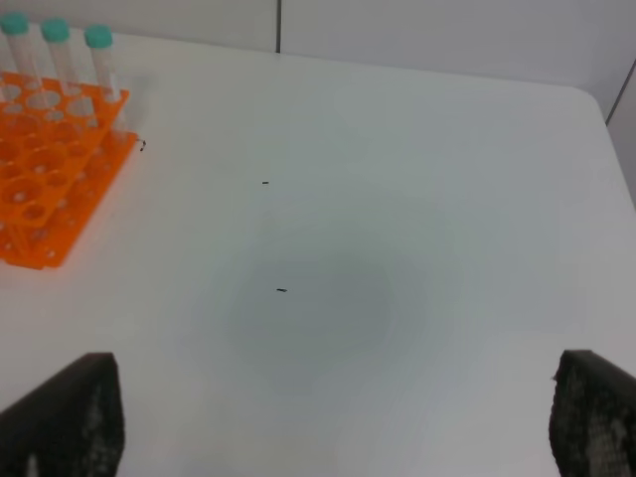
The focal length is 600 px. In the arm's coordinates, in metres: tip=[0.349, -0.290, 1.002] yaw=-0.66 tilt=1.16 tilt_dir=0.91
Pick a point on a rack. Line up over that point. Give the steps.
Rack: pixel (50, 190)
Going straight down, the gripper lands: below the image
Error right in the image ≈ -0.192 m
Error up in the image ≈ 0.281 m
Image right, in the arm's axes = (cos(yaw), sin(yaw)) = (cos(-0.66), sin(-0.66)) = (0.790, -0.613)
Image up, in the arm's axes = (-sin(yaw), cos(yaw)) = (0.613, 0.790)
Move = error right × image right + error up × image up = -0.192 × (0.790, -0.613) + 0.281 × (0.613, 0.790) = (0.021, 0.340) m
Goal = tip + move = (0.349, -0.290) + (0.021, 0.340) = (0.370, 0.050) m
Length of the move = √(0.021² + 0.340²) = 0.341 m
Already lined up (within 0.02 m)? 0.341 ≥ 0.02, so no
